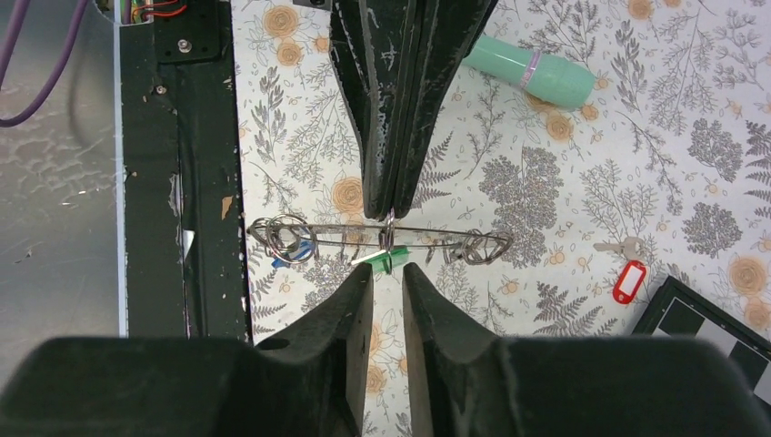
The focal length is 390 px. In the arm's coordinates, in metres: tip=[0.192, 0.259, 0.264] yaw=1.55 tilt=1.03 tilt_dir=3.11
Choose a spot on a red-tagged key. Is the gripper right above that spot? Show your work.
Red-tagged key: at (633, 275)
Where the gripper would land: (387, 279)
Error right in the image ≈ 0.257 m
Error up in the image ≈ 0.002 m
Image right, in the arm's axes = (cos(yaw), sin(yaw)) = (cos(1.55), sin(1.55)) = (0.021, 1.000)
Image up, in the arm's axes = (-sin(yaw), cos(yaw)) = (-1.000, 0.021)
Move = error right * image right + error up * image up = 0.257 * (0.021, 1.000) + 0.002 * (-1.000, 0.021) = (0.003, 0.257) m
Goal = tip + move = (0.192, 0.259) + (0.003, 0.257) = (0.195, 0.516) m
Distance to move = sqrt(0.003^2 + 0.257^2) = 0.257 m
Lined up (within 0.02 m)? 0.257 >= 0.02, so no
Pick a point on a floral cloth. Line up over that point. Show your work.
Floral cloth: at (644, 166)
Where the gripper would land: (387, 279)
Error right in the image ≈ 0.280 m
Error up in the image ≈ 0.120 m
Image right, in the arm's axes = (cos(yaw), sin(yaw)) = (cos(1.55), sin(1.55)) = (0.021, 1.000)
Image up, in the arm's axes = (-sin(yaw), cos(yaw)) = (-1.000, 0.021)
Move = error right * image right + error up * image up = 0.280 * (0.021, 1.000) + 0.120 * (-1.000, 0.021) = (-0.114, 0.283) m
Goal = tip + move = (0.192, 0.259) + (-0.114, 0.283) = (0.078, 0.542) m
Distance to move = sqrt((-0.114)^2 + 0.283^2) = 0.305 m
Lined up to begin with (within 0.02 m)? 0.305 >= 0.02, so no
